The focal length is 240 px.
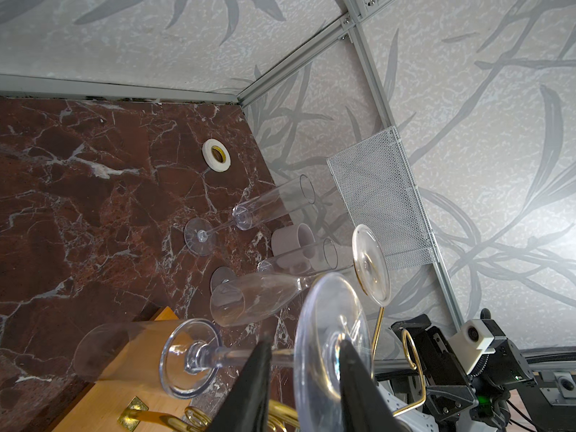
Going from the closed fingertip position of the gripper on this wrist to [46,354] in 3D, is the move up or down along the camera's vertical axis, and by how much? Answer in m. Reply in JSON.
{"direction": "down", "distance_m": 0.090}

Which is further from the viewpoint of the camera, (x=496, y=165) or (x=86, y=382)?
(x=496, y=165)

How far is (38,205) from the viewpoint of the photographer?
1.029ft

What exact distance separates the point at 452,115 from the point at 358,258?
0.590 meters

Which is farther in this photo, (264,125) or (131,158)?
(264,125)

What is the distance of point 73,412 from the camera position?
0.888 ft

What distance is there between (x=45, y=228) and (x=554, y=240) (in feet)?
3.330

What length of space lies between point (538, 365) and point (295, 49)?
109.8 centimetres

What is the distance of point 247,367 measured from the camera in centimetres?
7.7

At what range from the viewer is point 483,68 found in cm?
53.0

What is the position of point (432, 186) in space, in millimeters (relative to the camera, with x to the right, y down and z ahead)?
(410, -77, 656)

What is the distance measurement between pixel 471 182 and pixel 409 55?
1.139 feet

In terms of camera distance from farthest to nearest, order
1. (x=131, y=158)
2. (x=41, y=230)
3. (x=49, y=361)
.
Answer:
(x=131, y=158)
(x=41, y=230)
(x=49, y=361)

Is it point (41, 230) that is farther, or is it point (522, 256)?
point (522, 256)

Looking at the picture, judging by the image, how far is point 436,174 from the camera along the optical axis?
0.642 meters

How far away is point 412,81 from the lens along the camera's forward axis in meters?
0.596

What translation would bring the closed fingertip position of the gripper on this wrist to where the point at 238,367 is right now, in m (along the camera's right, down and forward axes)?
(-0.099, 0.220, 0.378)

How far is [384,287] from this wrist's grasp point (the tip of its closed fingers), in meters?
0.152

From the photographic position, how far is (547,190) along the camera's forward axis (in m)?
0.551

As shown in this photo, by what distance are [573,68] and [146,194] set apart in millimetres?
883

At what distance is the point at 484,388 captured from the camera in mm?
410

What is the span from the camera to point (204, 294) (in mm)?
457

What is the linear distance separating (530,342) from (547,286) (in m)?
0.189

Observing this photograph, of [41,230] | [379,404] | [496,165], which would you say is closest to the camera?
[379,404]

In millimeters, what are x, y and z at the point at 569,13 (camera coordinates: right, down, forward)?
(571, -383, 448)

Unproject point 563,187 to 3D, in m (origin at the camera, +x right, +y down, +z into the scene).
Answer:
(0.666, -0.065, 0.535)

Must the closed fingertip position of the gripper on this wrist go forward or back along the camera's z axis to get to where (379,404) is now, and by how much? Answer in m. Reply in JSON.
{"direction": "back", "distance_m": 0.034}
